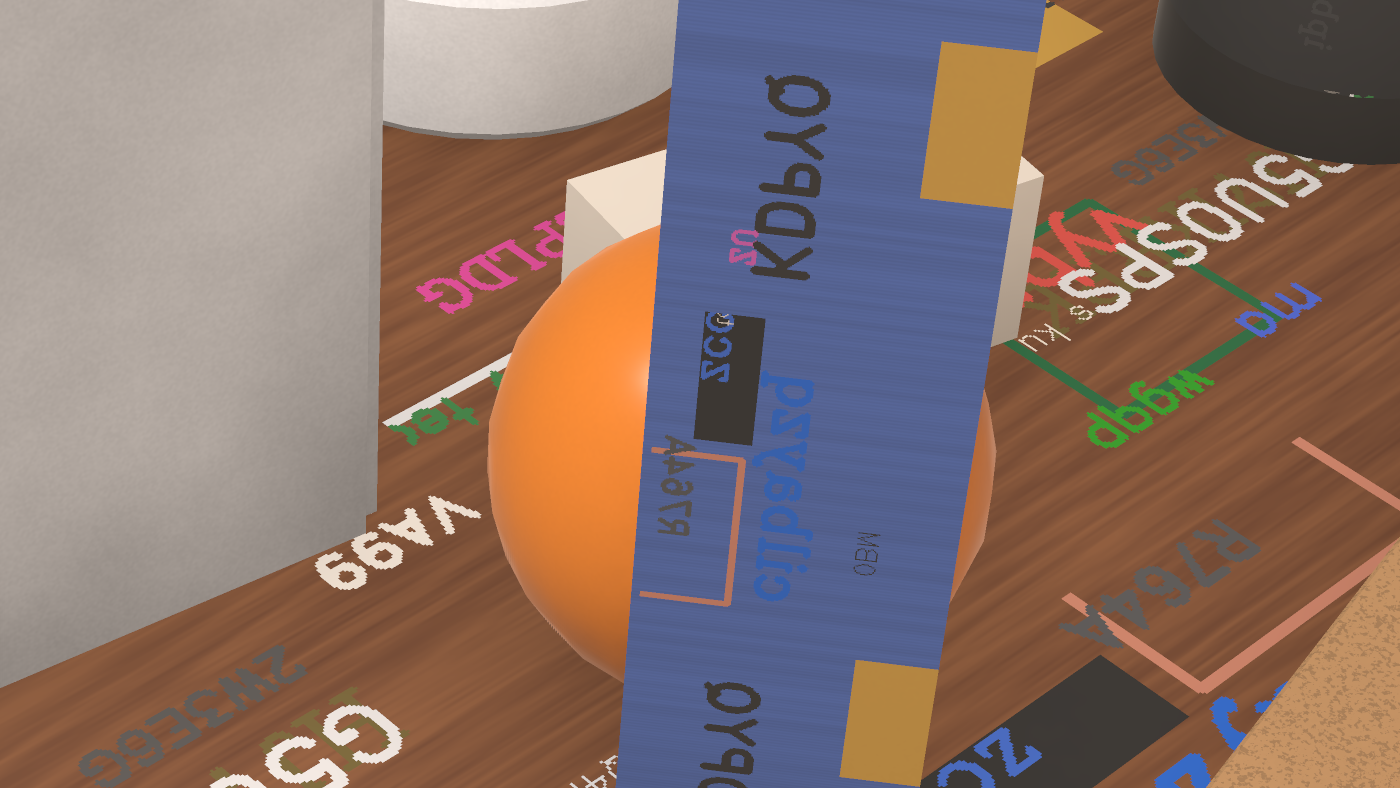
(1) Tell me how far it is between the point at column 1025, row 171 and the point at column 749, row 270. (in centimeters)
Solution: 19.6 centimetres
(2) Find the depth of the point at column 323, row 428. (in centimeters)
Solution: 52.0 centimetres
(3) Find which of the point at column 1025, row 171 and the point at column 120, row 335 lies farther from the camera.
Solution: The point at column 1025, row 171
